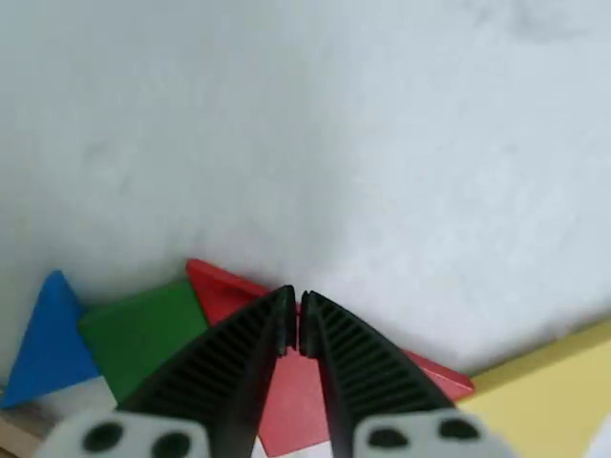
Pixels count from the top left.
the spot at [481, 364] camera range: 0.154 m
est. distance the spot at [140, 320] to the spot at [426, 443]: 0.091 m
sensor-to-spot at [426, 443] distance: 0.070 m
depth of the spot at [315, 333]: 0.110 m
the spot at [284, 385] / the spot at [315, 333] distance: 0.044 m
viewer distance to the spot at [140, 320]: 0.130 m
